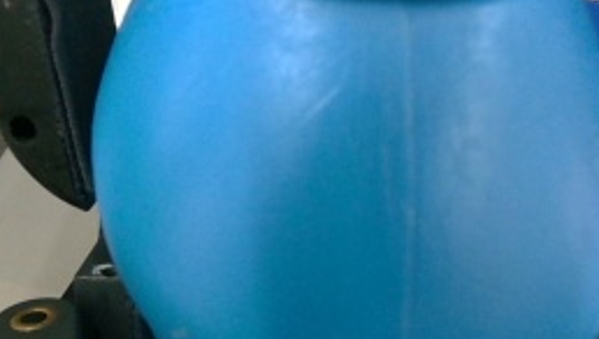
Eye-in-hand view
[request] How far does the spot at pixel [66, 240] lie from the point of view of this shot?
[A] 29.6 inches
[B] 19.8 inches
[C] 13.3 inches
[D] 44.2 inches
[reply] [D]
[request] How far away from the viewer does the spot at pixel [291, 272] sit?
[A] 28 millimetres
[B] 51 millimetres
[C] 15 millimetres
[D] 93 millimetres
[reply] [B]
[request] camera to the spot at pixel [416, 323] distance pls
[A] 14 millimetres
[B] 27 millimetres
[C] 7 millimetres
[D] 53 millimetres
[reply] [D]
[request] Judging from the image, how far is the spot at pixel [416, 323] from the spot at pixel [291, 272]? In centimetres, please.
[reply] 1.4 centimetres.
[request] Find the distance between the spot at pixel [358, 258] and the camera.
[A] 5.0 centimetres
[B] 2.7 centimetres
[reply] [A]
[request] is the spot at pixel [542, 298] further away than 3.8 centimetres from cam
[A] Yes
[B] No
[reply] [A]
